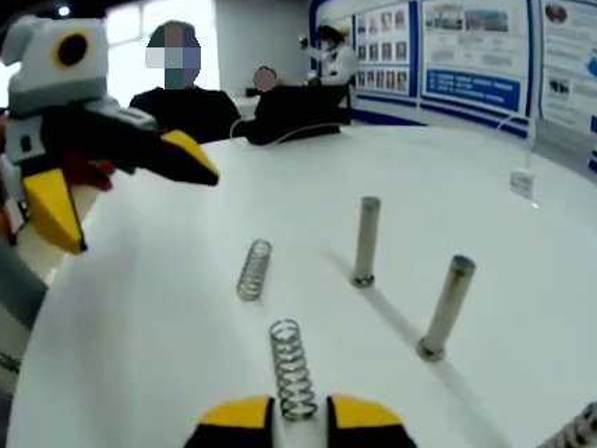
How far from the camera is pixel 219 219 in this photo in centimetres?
28.1

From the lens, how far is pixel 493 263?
0.20 meters

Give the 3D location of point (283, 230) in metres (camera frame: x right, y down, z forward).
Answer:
(-0.013, 0.006, 0.256)

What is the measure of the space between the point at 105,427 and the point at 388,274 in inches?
7.79

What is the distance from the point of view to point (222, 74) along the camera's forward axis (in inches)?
160.48

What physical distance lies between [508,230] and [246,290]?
0.872ft

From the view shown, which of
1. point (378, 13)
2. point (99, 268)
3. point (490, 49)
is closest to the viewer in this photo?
point (99, 268)

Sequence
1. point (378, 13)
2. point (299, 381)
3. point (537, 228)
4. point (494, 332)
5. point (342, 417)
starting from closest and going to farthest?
point (342, 417), point (299, 381), point (494, 332), point (537, 228), point (378, 13)

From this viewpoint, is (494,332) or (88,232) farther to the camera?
(88,232)

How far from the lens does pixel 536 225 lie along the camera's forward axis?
0.26 meters

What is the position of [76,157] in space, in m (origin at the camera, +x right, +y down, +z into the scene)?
(-0.176, -0.060, 0.181)

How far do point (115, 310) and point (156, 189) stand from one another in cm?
25.5

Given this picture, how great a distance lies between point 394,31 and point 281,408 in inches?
136.50

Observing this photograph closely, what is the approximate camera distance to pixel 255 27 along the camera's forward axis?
3922mm

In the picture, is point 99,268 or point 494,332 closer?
point 494,332

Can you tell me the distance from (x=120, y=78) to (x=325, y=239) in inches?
186.66

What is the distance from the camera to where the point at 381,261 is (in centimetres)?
21.1

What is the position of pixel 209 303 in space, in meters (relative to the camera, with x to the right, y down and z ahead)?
(-0.056, 0.049, 0.175)

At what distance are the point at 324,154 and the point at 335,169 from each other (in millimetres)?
97

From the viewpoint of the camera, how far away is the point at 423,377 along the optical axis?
120 mm

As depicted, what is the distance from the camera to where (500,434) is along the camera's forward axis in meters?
0.08

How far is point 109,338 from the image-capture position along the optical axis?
5.67 inches

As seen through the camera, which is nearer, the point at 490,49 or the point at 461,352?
the point at 461,352
